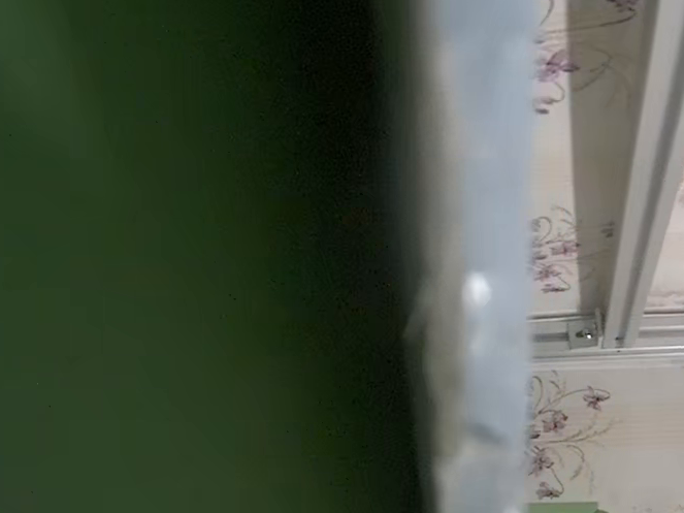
The z-distance from the camera to the surface at (571, 14) is 37cm.
The distance from the camera to the surface at (626, 177) is 39cm.
The surface at (631, 407) lies at roughly 63cm from the camera.
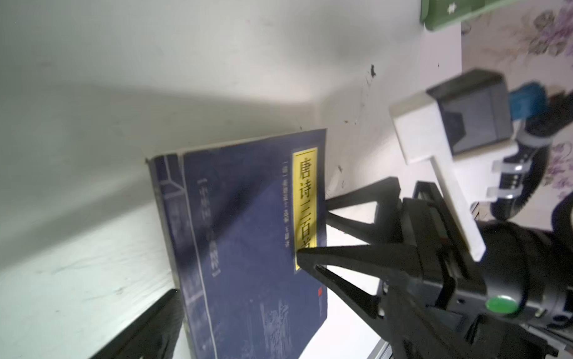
The z-distance from the camera to the surface at (337, 49) is 20cm.
The distance from the camera to the surface at (330, 92) is 20cm.
The surface at (194, 72) lies at roughly 13cm from the camera.
